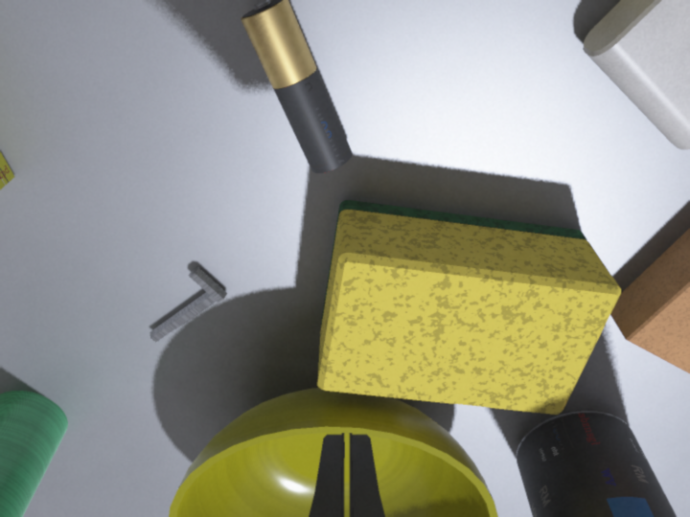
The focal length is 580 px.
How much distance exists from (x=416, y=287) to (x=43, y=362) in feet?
0.54

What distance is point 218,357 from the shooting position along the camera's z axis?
24.3 centimetres

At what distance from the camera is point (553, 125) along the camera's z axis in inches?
7.42

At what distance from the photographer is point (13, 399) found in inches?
9.79

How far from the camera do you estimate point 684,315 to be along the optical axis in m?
0.20

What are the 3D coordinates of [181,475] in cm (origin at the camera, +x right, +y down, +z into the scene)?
(-7.9, 10.6, 28.4)

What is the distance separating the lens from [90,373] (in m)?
0.25

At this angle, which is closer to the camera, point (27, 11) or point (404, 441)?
point (27, 11)

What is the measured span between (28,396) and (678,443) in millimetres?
293

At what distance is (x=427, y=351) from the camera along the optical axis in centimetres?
19.2

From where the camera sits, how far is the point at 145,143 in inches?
7.55

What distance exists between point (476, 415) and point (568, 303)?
99mm

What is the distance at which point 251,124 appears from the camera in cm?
18.8

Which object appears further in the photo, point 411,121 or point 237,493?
point 237,493

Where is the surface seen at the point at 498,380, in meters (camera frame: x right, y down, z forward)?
(0.052, 0.041, 0.199)

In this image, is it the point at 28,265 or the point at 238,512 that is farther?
the point at 238,512

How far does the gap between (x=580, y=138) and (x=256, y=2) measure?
11.0 centimetres
